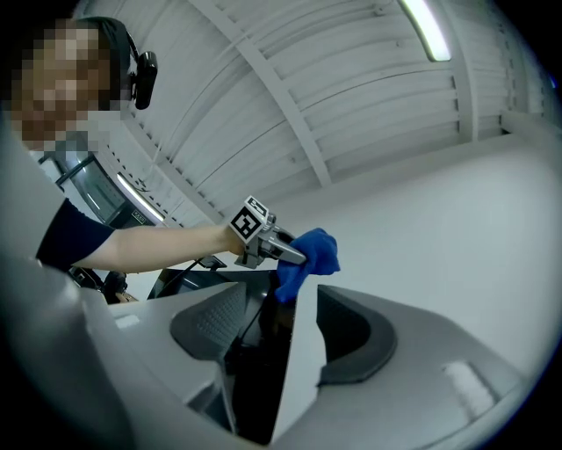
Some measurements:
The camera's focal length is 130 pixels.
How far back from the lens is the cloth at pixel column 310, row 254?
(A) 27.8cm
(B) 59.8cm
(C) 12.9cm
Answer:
A
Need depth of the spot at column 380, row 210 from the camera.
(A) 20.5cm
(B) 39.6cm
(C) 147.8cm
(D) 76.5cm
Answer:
D
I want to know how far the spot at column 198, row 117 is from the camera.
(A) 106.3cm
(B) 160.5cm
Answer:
A
